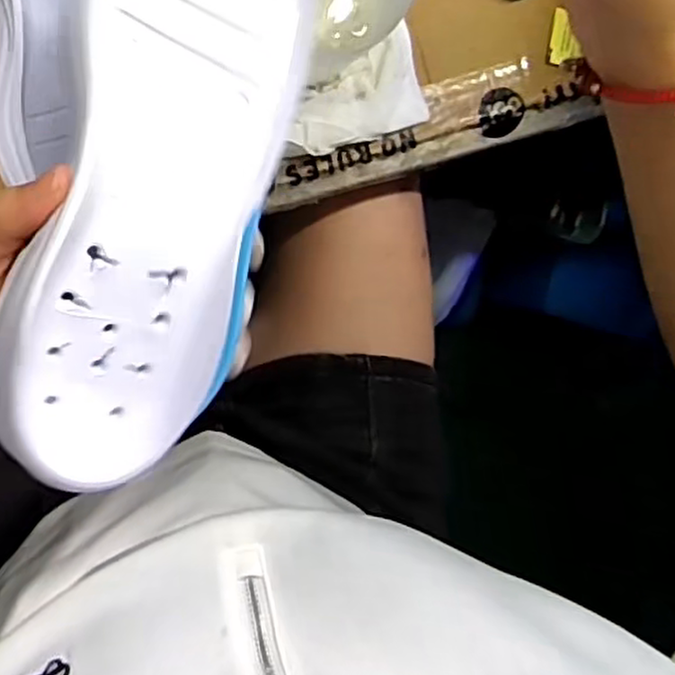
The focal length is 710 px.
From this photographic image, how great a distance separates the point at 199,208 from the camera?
0.255 meters

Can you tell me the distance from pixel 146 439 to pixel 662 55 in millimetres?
223

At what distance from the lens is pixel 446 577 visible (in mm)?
297

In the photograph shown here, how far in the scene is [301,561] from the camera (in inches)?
11.91

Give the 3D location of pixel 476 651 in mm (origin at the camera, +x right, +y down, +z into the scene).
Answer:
(46, 107, 278)

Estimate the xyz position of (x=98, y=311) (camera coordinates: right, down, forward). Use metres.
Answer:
(-0.087, -0.010, 0.249)

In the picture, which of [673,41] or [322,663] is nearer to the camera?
[673,41]

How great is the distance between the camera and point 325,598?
29.6cm

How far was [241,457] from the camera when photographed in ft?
1.494

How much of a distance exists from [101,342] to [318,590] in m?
0.130

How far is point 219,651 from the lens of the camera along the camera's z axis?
0.277 meters

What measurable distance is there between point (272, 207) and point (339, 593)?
24.5 cm

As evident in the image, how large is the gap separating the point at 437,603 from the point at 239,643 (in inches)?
2.97

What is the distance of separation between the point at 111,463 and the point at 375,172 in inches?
11.22

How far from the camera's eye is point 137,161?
0.238 metres

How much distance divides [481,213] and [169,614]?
33.11 inches

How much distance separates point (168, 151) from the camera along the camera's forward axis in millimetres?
246

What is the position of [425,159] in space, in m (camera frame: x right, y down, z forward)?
(0.058, -0.122, 0.479)

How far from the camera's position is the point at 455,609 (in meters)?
0.289
